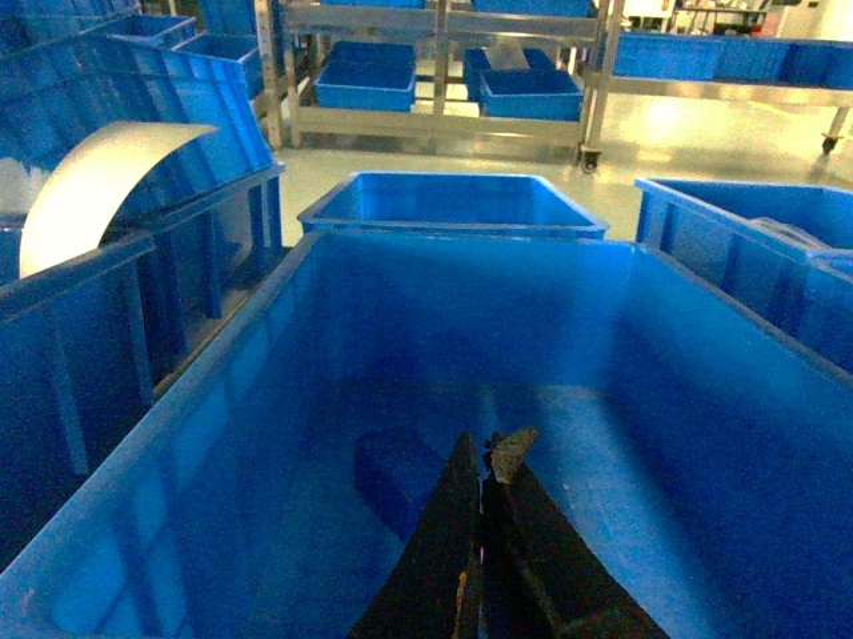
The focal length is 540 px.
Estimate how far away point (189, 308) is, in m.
0.613
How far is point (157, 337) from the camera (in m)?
0.532
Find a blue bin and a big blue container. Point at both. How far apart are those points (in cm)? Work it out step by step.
Blue bin: pixel (428, 203), depth ≈ 93.5 cm
Big blue container: pixel (748, 236), depth ≈ 58.3 cm
Gap in the image plane ≈ 37.8 cm
Depth gap = 93.5 - 58.3 = 35.2 cm
Distance = √(gap in the image plane² + depth gap²) = √(37.8² + 35.2²) = 51.7 cm
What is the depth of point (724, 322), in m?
0.360
